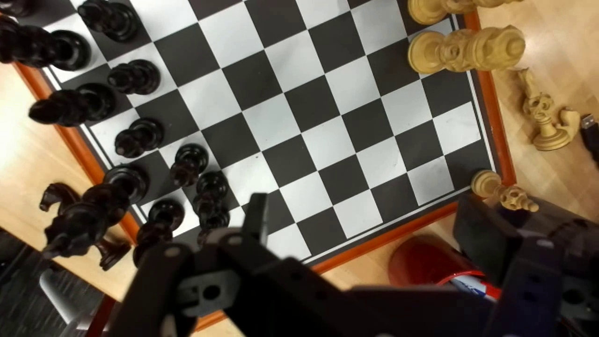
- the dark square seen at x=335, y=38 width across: 3.8 centimetres
